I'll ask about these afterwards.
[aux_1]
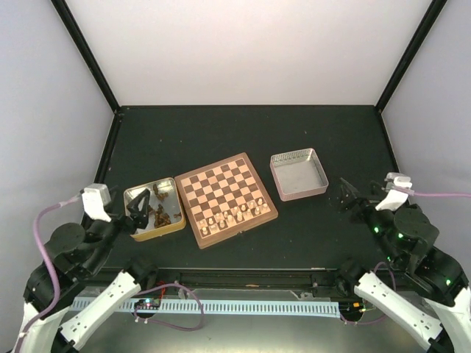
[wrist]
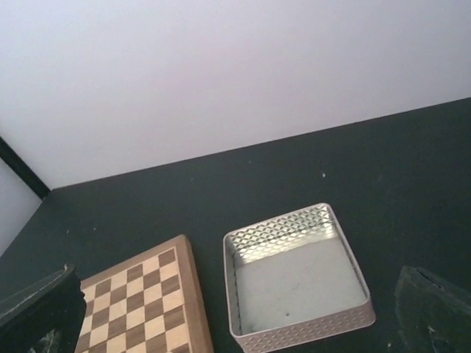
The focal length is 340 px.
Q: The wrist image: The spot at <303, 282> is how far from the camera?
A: Roughly 471 mm.
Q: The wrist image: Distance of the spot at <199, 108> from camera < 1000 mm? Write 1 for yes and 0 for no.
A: 1
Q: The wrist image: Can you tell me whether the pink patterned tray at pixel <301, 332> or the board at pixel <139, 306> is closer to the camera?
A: The pink patterned tray.
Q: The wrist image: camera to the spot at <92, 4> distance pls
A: Roughly 641 mm.
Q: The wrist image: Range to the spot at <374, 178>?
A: Roughly 573 mm.
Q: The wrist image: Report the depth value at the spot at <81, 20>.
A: Roughly 666 mm.
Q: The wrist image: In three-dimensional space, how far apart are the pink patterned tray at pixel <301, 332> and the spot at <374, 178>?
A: Roughly 298 mm.
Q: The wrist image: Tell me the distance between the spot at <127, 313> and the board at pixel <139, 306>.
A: Roughly 21 mm.
